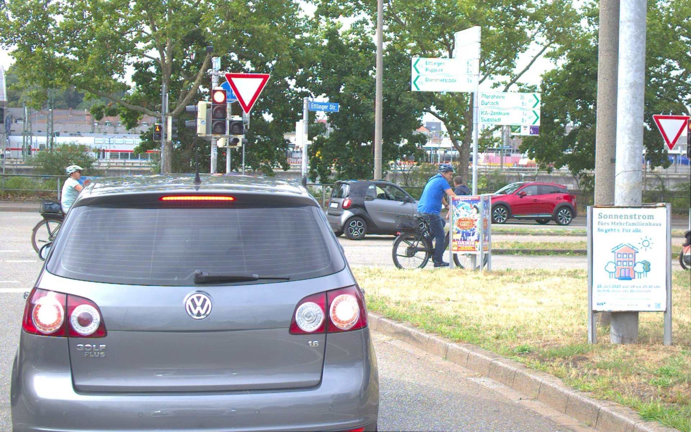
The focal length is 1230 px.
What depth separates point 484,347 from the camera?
34.0 ft

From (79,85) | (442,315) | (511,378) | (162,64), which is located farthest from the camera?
(162,64)

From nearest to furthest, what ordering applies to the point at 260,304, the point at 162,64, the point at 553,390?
1. the point at 260,304
2. the point at 553,390
3. the point at 162,64

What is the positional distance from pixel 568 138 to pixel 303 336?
166 feet

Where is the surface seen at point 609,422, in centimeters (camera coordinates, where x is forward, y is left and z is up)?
(754, -163, -128)

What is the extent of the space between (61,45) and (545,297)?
3187 centimetres

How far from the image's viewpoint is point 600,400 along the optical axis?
7975 mm

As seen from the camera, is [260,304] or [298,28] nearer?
[260,304]

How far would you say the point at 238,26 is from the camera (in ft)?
139

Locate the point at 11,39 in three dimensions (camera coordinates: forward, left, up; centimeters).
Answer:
(4334, 1166, 599)

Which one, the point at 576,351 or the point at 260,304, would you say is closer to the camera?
the point at 260,304

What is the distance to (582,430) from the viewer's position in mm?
7822

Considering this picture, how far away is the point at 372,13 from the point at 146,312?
4364 centimetres

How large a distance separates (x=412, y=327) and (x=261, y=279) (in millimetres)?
5564

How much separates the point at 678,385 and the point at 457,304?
6012 millimetres

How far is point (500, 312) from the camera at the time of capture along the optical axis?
42.6ft

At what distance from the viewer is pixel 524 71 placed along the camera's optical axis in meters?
46.3

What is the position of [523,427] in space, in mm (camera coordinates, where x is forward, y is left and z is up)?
(7728, -1128, -1344)

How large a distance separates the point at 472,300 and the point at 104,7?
103 feet

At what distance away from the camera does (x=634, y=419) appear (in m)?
7.25

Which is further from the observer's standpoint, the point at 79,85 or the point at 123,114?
the point at 123,114

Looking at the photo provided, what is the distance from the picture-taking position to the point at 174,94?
4534 centimetres

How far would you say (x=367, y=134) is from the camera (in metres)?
46.8
